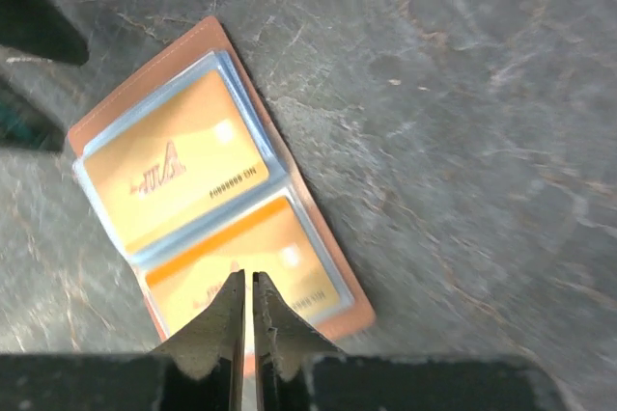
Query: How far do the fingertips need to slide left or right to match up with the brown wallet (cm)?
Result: Left by 2 cm.
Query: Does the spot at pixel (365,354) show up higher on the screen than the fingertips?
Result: No.
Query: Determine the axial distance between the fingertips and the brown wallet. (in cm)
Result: Roughly 12 cm.
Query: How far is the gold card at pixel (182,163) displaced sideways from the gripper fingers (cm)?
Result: Left by 3 cm.
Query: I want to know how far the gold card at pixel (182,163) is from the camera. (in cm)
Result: Roughly 19 cm.
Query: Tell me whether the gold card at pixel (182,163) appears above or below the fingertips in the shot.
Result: Above.
